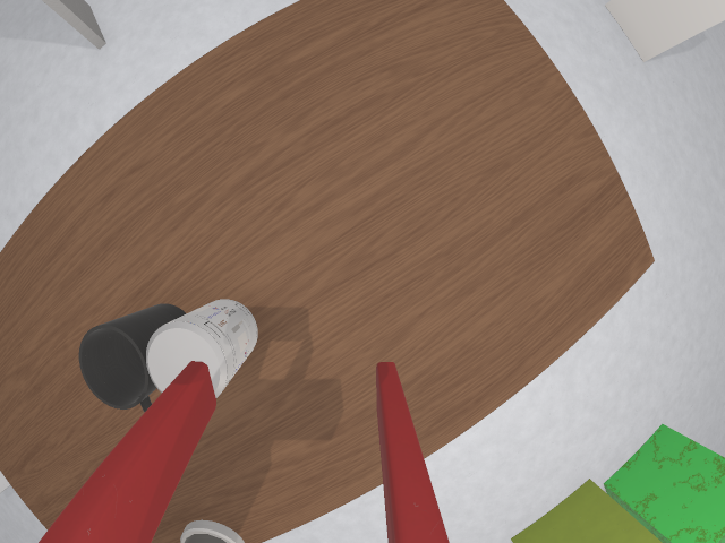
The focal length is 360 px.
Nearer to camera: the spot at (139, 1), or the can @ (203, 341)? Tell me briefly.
The can @ (203, 341), by the look of it.
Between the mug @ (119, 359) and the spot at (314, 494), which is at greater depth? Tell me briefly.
Looks like the spot at (314, 494).
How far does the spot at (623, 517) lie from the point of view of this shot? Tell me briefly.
It's 927 millimetres away.
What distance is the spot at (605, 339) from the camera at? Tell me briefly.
Approximately 1180 millimetres.
